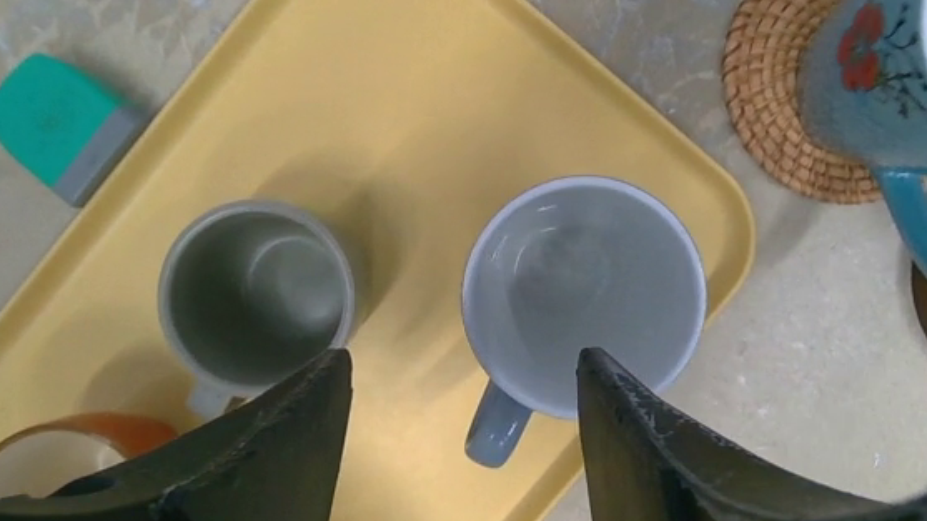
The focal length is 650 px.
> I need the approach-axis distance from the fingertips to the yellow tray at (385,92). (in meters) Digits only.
0.146
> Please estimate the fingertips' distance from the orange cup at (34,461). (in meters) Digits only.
0.170
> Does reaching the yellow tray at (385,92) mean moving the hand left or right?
left
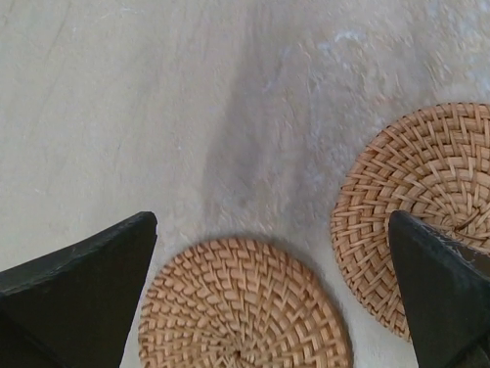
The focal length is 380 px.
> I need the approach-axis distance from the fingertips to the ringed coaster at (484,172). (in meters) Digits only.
0.008
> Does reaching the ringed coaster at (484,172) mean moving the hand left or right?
right
